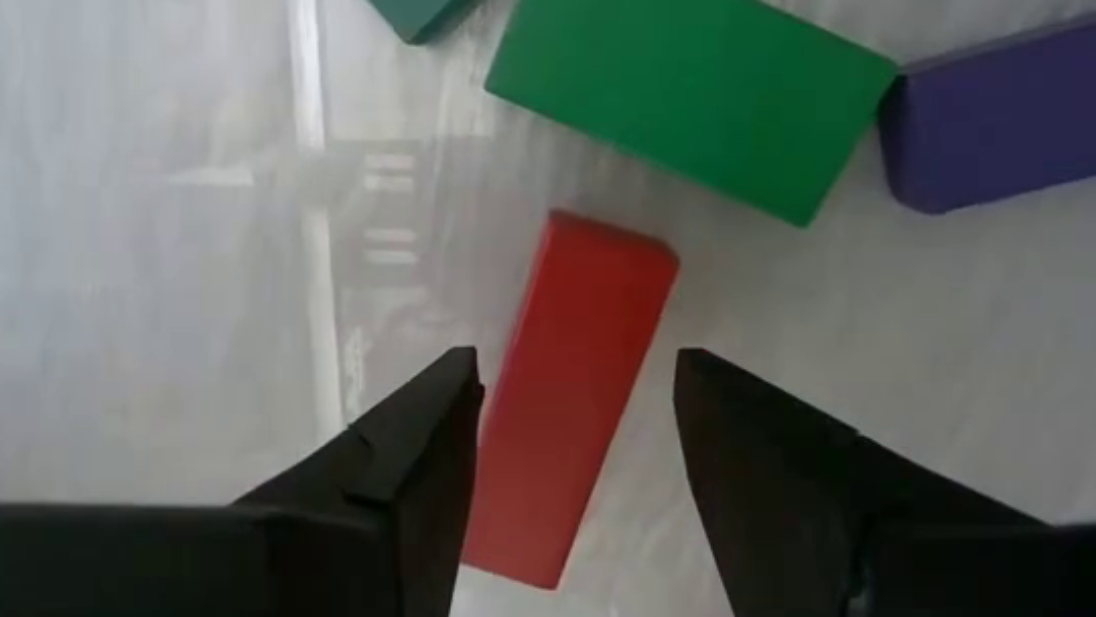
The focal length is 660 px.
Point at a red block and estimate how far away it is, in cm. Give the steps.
Position in the image: (571, 392)
Endpoints: (498, 380), (619, 421)
Size in pixels = sqrt((619 - 498)**2 + (421 - 380)**2) = 128 px
Physical size ~ 2.5 cm
Depth = focal length * physical size / size in pixels = 660 * 2.5 / 128 = 12.9 cm
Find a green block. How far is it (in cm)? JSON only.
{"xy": [693, 61], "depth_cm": 10.5}
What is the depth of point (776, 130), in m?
0.108
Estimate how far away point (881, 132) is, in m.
0.119
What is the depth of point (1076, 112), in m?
0.104
